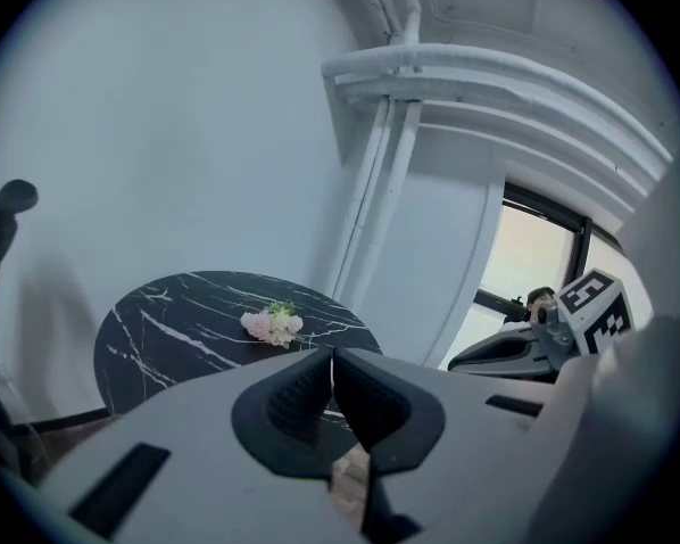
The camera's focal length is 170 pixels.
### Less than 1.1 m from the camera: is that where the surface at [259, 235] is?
Yep

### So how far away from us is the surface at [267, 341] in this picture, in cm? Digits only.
40.9

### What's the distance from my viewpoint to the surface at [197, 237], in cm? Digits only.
58.3

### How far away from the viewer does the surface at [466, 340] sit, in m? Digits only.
1.185

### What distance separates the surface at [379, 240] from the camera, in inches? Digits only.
38.4

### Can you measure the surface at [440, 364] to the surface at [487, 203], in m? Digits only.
1.200

